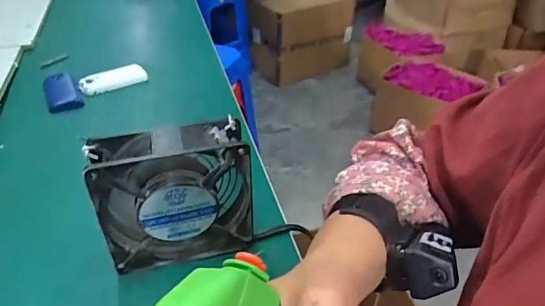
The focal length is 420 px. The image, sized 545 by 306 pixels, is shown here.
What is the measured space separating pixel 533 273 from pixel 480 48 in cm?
226.9

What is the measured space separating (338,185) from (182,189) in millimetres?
128

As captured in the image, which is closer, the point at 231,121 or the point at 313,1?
the point at 231,121

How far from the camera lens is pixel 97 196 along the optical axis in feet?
1.004

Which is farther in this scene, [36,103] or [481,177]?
[36,103]

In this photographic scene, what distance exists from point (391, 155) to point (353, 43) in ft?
7.393

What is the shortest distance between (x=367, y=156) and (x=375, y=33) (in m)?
1.915

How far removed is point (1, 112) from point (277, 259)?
41.3cm

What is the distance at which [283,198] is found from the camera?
5.447ft

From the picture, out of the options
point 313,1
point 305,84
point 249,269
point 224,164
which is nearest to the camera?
point 249,269

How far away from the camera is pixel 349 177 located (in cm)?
35.1

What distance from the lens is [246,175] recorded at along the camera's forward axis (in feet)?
1.098

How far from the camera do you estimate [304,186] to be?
1.721m

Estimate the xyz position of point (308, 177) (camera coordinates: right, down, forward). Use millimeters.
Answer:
(148, 103, 1732)

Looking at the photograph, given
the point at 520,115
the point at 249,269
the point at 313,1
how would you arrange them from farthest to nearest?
the point at 313,1
the point at 520,115
the point at 249,269

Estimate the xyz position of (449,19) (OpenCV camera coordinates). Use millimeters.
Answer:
(865, -652, 2042)

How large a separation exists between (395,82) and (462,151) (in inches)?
59.02

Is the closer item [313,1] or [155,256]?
[155,256]

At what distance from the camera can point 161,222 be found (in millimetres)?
335

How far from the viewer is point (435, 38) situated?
2.059 metres

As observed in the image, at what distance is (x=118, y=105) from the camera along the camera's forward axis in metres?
0.630

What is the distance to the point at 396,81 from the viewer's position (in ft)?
5.649

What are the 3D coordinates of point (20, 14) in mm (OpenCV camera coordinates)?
(-477, -262, 792)
